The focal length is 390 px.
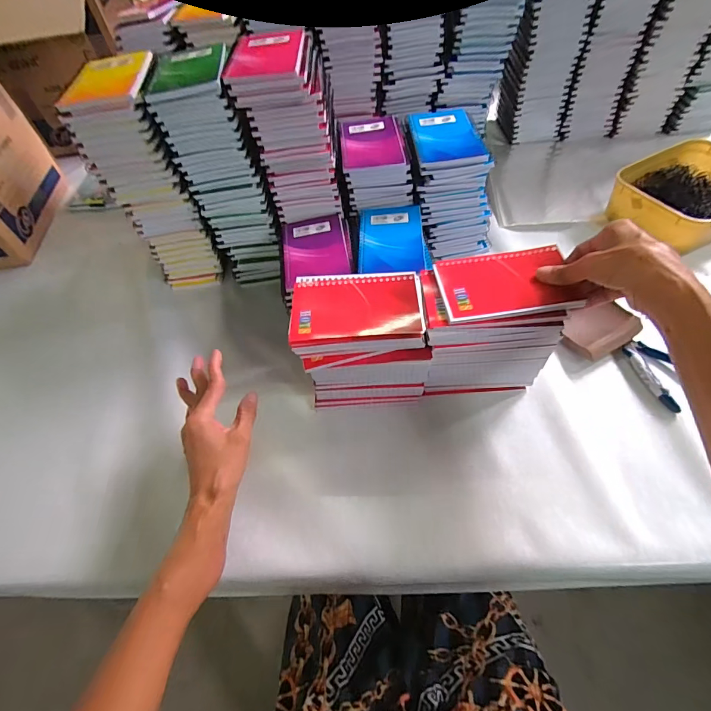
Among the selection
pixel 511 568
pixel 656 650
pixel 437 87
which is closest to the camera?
pixel 511 568

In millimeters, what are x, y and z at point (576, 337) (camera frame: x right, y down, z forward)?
(284, -23, 497)

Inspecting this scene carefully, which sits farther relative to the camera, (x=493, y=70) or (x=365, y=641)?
(x=493, y=70)

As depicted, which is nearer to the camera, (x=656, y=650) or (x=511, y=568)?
(x=511, y=568)

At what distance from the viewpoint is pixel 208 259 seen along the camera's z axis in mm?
608

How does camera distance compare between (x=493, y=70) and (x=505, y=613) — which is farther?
(x=493, y=70)

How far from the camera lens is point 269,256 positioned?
2.009ft

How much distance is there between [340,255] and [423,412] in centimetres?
22.4

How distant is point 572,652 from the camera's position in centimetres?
103.0

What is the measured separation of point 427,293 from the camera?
40.4cm

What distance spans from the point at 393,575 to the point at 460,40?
2.514ft

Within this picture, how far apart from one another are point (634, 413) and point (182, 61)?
2.220 feet

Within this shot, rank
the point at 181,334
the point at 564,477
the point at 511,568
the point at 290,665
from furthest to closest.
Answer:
1. the point at 181,334
2. the point at 290,665
3. the point at 564,477
4. the point at 511,568

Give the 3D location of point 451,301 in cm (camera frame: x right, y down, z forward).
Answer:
(9.6, -5.5, 38.6)

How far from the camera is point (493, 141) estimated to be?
0.822 metres

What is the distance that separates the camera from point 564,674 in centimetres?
101.8

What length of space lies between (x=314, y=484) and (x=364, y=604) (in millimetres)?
245

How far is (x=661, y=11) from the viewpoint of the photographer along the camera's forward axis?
63.1cm

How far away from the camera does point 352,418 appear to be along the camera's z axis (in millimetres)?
479

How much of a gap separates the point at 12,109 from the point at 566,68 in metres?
1.043

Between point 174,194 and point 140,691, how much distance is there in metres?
0.523

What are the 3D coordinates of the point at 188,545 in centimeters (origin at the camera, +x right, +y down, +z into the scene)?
(-13.7, 15.6, 31.7)

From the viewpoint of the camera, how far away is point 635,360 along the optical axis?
478mm
